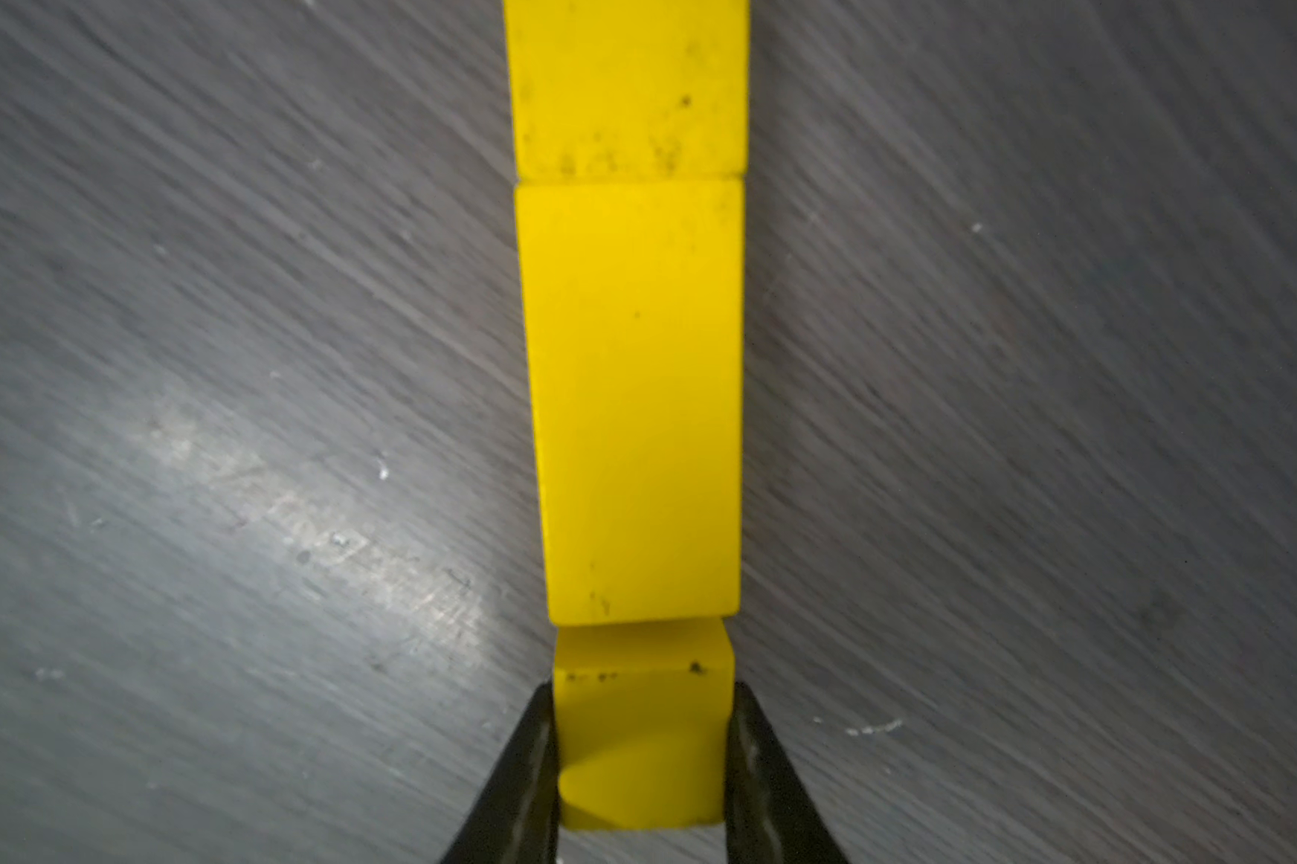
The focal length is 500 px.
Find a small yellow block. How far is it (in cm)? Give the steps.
Position in the image: (644, 745)
Edges: (556, 730), (728, 721)
Span in the image = √((728 - 556)² + (730 - 721)²) = 172 px
True span ≈ 2.7 cm
Depth = focal length · true span / span in the image = 500 · 2.7 / 172 = 7.8 cm
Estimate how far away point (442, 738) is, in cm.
9.7
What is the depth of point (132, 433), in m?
0.082
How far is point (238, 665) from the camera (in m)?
0.092
